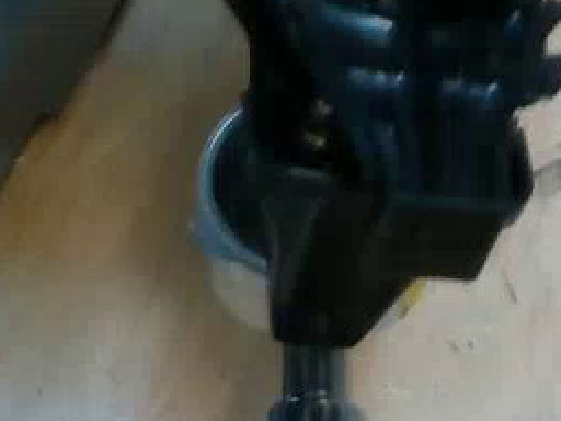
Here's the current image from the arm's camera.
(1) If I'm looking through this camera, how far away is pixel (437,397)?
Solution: about 376 mm
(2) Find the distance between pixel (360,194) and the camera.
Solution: about 238 mm
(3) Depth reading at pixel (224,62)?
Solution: about 434 mm
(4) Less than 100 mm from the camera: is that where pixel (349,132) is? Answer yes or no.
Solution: no
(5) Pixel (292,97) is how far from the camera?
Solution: about 251 mm
